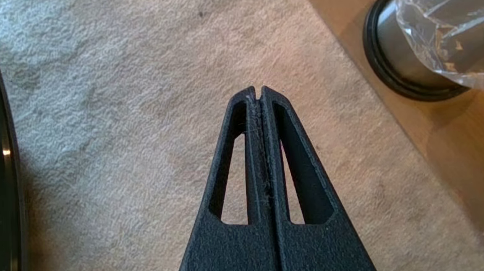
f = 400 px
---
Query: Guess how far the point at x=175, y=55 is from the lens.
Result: 72.2 cm.
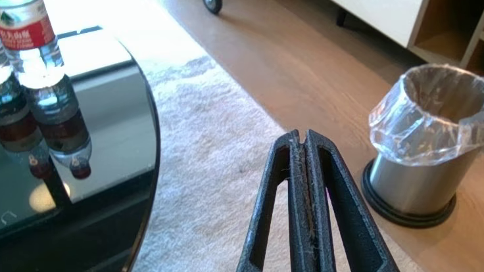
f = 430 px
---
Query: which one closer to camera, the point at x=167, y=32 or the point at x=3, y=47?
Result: The point at x=3, y=47.
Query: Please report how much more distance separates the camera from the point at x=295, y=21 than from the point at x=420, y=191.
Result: 75.0 cm.
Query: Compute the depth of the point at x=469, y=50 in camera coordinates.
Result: 113.6 cm.
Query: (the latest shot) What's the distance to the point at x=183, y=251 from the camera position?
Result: 91.2 cm.
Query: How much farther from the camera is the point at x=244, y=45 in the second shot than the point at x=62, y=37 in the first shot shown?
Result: 81.6 cm.
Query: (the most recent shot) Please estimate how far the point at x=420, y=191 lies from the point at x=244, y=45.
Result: 83.8 cm.
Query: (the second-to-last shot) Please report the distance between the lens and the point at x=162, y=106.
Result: 70.6 cm.
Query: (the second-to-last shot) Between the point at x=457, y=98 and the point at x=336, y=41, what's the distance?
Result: 24.1 cm.
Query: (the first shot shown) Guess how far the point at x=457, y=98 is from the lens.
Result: 75.4 cm.
